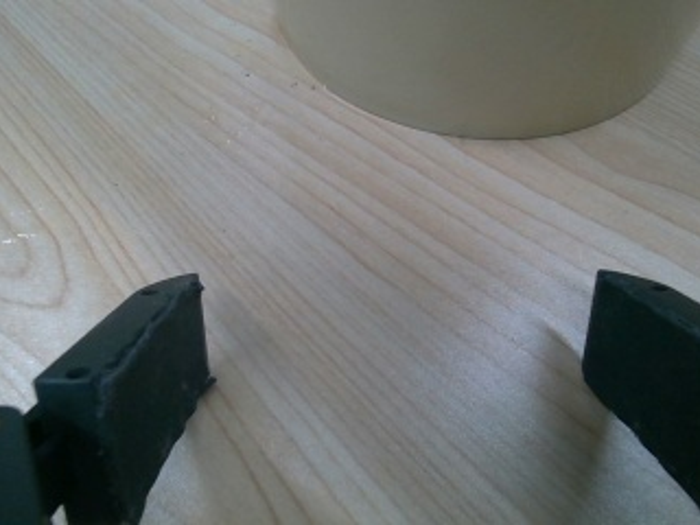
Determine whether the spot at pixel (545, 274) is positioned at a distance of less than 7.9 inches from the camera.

yes

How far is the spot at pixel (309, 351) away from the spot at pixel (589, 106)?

3.9 inches

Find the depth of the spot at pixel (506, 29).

4.2 inches

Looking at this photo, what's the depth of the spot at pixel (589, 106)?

5.0 inches

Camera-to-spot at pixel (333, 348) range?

4.1 inches

